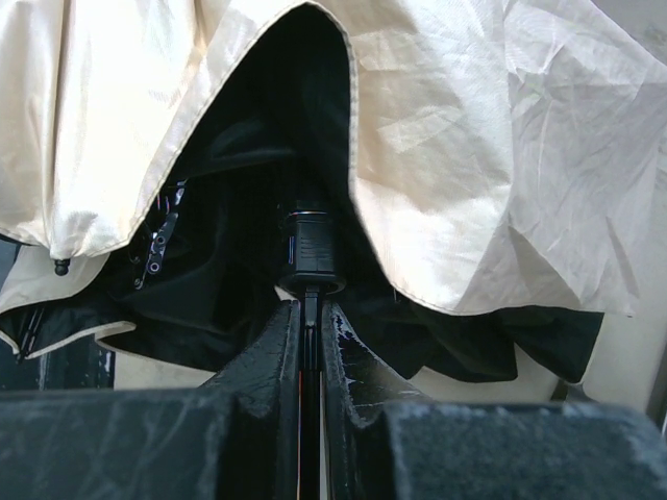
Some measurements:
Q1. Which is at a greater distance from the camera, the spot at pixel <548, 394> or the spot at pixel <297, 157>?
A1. The spot at pixel <548, 394>.

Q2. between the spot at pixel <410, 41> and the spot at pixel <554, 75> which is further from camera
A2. The spot at pixel <554, 75>.

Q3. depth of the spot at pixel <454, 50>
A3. Roughly 0.131 m.

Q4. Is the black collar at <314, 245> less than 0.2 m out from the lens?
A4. Yes.

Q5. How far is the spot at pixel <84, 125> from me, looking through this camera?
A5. Roughly 0.120 m.

